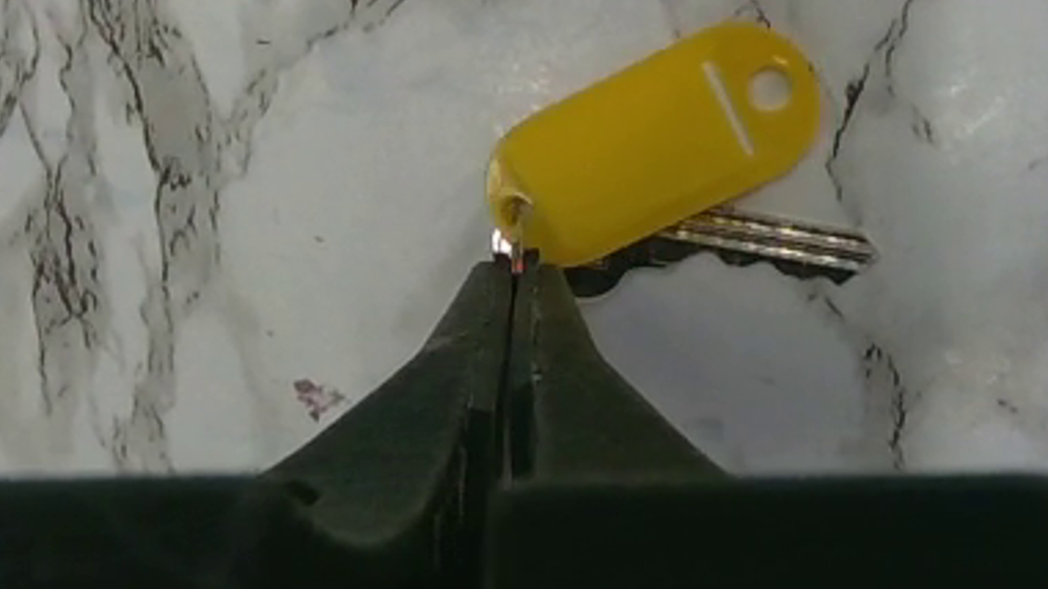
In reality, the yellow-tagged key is 21 mm wide.
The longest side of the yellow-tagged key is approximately 49 mm.
